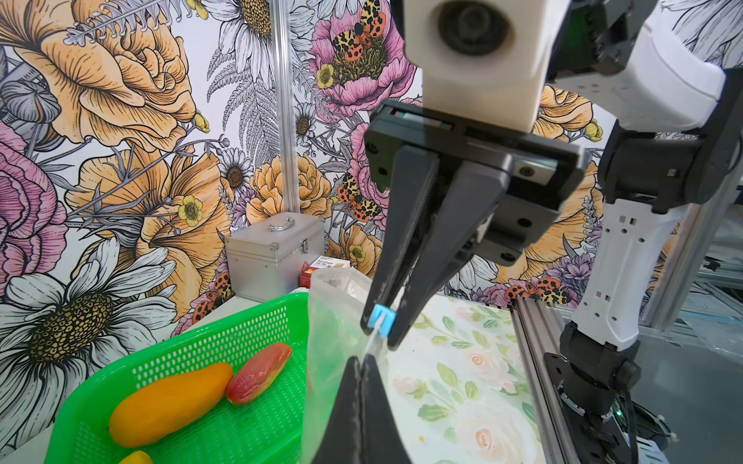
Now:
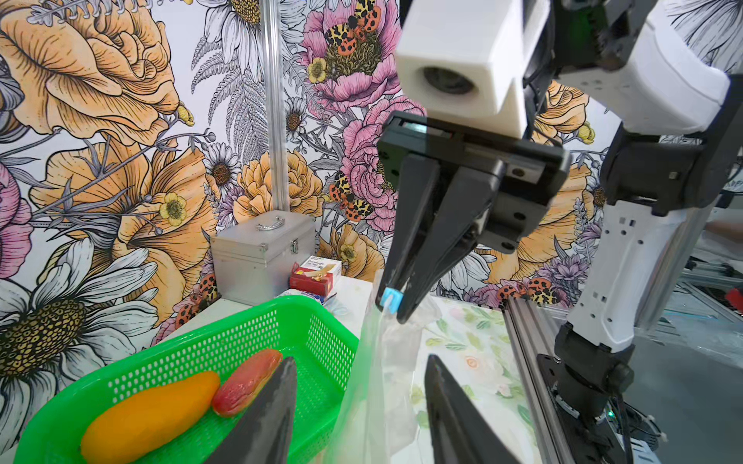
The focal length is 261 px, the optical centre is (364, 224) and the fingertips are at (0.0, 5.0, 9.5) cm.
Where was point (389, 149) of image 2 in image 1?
[378, 141]
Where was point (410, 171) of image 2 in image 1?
[403, 167]
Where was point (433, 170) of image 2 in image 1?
[432, 165]
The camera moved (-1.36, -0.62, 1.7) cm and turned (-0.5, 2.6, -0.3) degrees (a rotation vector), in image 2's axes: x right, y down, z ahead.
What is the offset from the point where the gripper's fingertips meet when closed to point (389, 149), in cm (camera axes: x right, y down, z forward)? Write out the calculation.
In image 1: (378, 141)
Lens distortion: small
Without the rotation = (378, 141) rotated by (0.5, -2.6, 0.3) degrees = (367, 139)
Shift in x = 367 - 389 = -22 px
Pixels from centre = 367 - 364 = 3 px
Depth = (focal length × move right - pixels from centre × move ahead) / shift = (261 × (-1.36) - 3 × 1.7) / (-22) = (-354.96 - 5.1) / (-22) = -360.06 / (-22) = 16.4 cm
Right of the camera ≈ 1.6 cm
Down from the camera ≈ -4.4 cm
From the fingertips = (right, down, depth) - fingertips = (1.6, -4.4, 16.4) - (0.0, 5.0, 9.5) = (1.6, -9.4, 6.9) cm
Between the fingers? no
